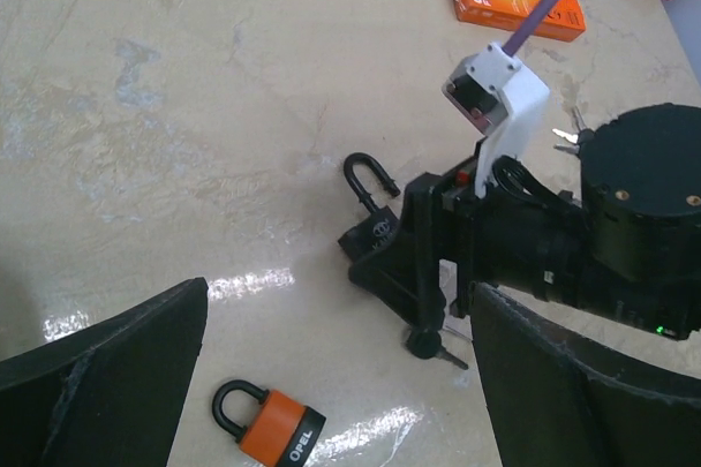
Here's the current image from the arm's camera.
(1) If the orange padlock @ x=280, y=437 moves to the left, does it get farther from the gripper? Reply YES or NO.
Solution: YES
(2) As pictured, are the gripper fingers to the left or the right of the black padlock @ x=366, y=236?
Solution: left
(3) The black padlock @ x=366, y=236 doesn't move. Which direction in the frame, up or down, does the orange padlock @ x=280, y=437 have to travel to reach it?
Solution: up
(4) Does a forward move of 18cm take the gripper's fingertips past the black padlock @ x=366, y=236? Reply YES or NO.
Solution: YES
